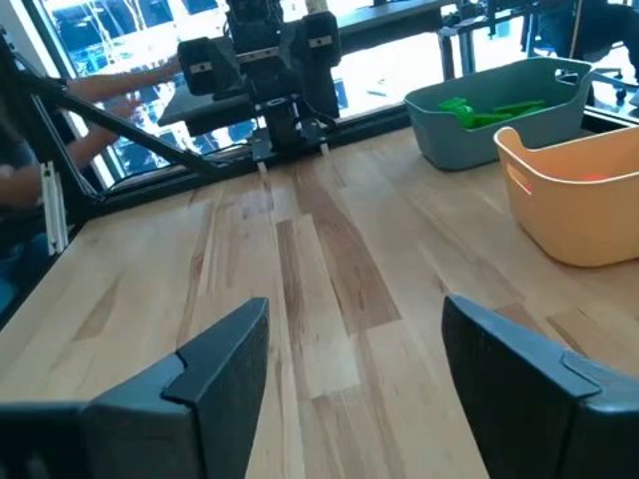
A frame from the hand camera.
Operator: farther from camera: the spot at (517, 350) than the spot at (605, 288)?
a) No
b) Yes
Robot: a
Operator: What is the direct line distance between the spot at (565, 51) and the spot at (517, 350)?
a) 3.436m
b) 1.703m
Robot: a
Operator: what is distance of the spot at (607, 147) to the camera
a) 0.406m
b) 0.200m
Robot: a
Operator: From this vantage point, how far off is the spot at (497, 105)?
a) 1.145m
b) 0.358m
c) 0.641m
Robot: c
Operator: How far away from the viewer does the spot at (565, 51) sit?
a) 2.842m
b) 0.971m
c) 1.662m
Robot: a
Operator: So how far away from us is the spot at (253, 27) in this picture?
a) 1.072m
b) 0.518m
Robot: b
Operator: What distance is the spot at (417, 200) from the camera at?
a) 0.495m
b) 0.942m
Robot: a
